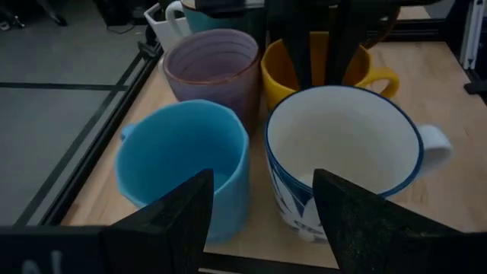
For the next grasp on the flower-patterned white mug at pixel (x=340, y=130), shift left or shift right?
Right

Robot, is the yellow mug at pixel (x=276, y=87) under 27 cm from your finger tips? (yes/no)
Yes

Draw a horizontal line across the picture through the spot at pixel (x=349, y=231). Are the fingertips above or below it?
Above

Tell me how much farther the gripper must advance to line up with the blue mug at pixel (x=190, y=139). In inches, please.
3.7 in

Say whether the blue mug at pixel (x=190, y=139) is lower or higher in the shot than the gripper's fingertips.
Higher

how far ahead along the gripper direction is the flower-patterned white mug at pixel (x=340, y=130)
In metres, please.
0.069 m

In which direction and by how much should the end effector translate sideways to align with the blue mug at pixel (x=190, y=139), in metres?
Left: 0.056 m

